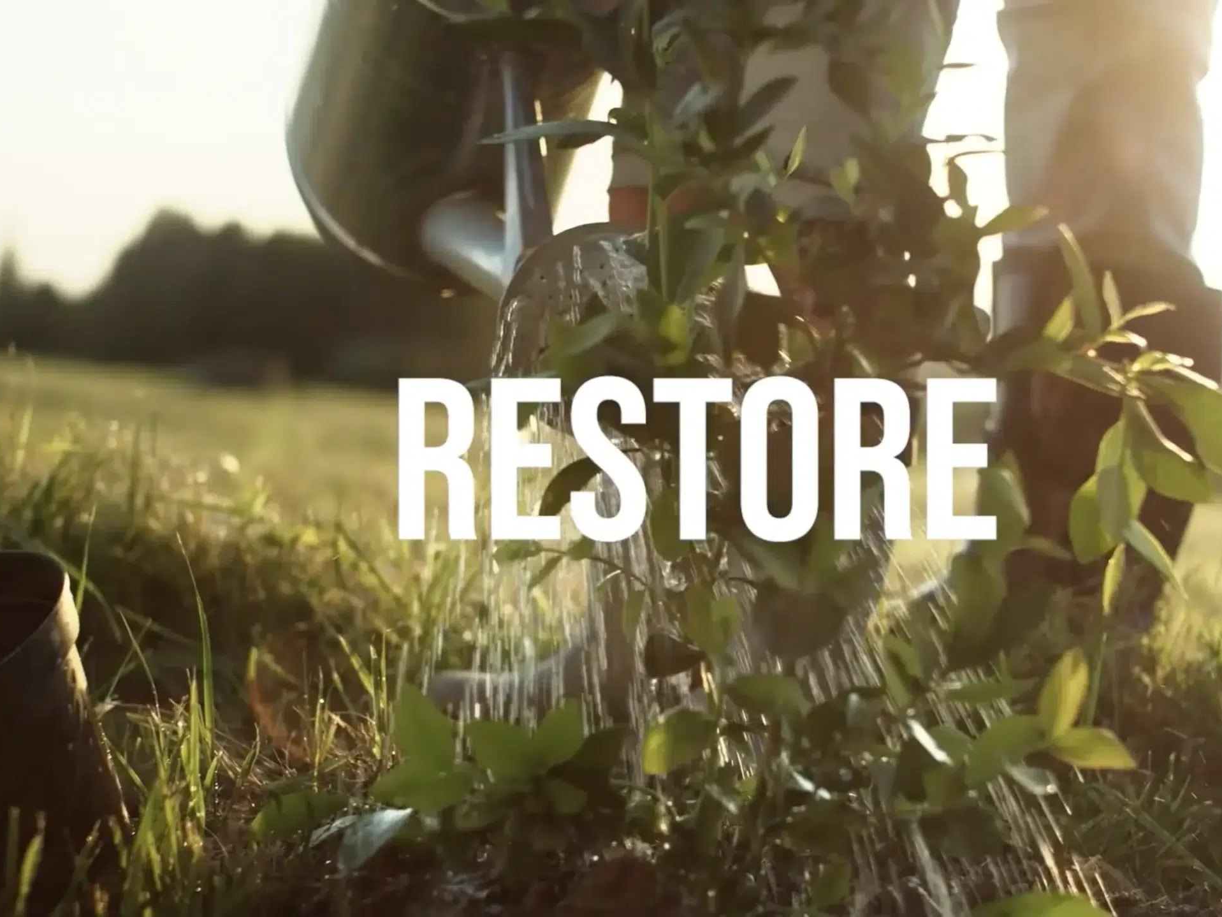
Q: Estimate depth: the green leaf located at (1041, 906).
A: 40.8 in.
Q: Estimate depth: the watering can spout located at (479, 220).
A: 62.2 in.
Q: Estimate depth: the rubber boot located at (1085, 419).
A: 61.3 in.
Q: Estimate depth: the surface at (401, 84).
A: 62.3 in.
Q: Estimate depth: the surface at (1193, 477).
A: 40.3 in.
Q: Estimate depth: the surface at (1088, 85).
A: 62.5 in.
